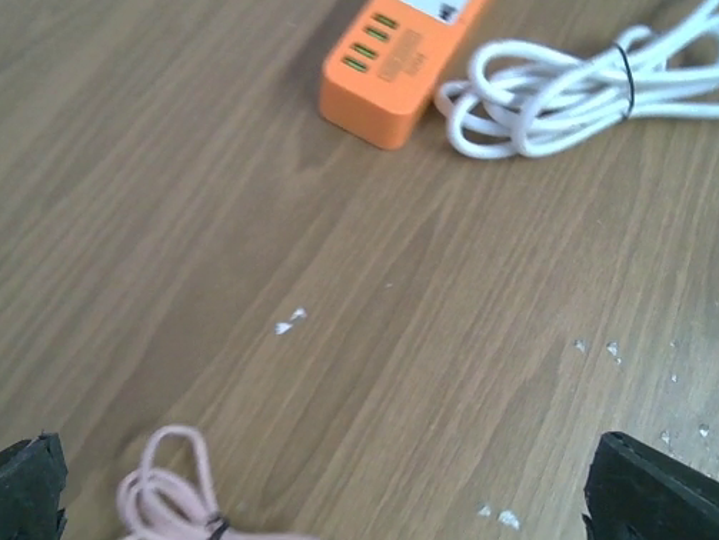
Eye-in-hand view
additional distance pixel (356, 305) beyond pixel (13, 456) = 180mm
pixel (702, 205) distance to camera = 298mm
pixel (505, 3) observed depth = 331mm
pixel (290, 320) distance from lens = 253mm
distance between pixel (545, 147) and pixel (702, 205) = 88mm
